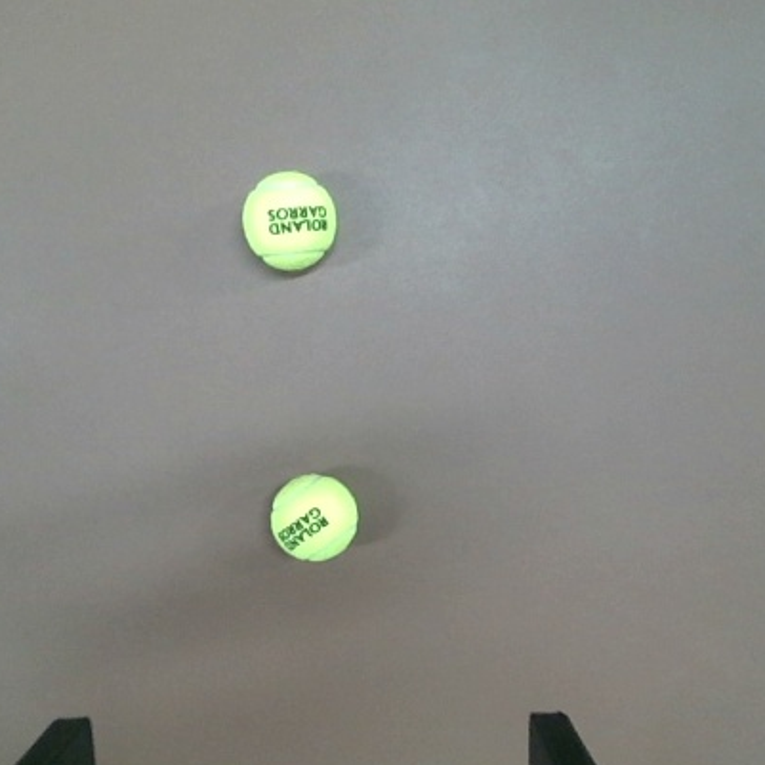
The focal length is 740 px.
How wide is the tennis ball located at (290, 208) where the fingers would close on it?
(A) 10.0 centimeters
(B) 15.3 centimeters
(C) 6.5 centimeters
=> C
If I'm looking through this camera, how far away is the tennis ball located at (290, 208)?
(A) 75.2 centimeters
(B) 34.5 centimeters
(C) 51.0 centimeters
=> C
